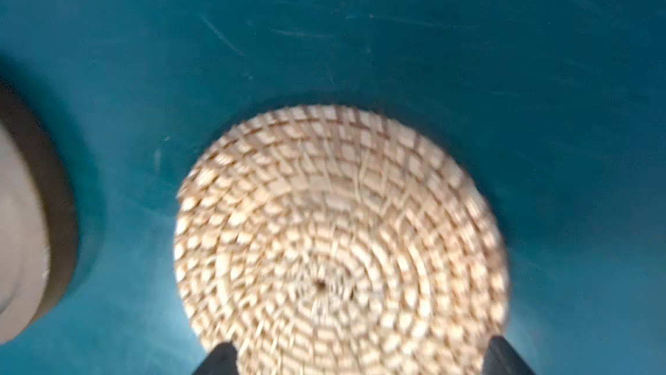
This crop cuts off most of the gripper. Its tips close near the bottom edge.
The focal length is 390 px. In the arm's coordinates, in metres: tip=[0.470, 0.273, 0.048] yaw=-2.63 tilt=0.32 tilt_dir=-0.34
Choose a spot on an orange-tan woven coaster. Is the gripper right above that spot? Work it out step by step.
Orange-tan woven coaster: pixel (341, 268)
Going straight down, the gripper lands at: (365, 291)
Error right in the picture ≈ -0.008 m
Error up in the picture ≈ 0.006 m
Picture right, in the arm's axes = (cos(yaw), sin(yaw)) = (cos(-2.63), sin(-2.63)) = (-0.872, -0.490)
Picture up, in the arm's axes = (-sin(yaw), cos(yaw)) = (0.490, -0.872)
Move = error right × picture right + error up × picture up = -0.008 × (-0.872, -0.490) + 0.006 × (0.490, -0.872) = (0.010, -0.001) m
New position = tip + move = (0.470, 0.273) + (0.010, -0.001) = (0.480, 0.272) m
Length of the move = √(0.010² + (-0.001)²) = 0.010 m
Lined up (within 0.02 m)? 0.010 < 0.02, so yes
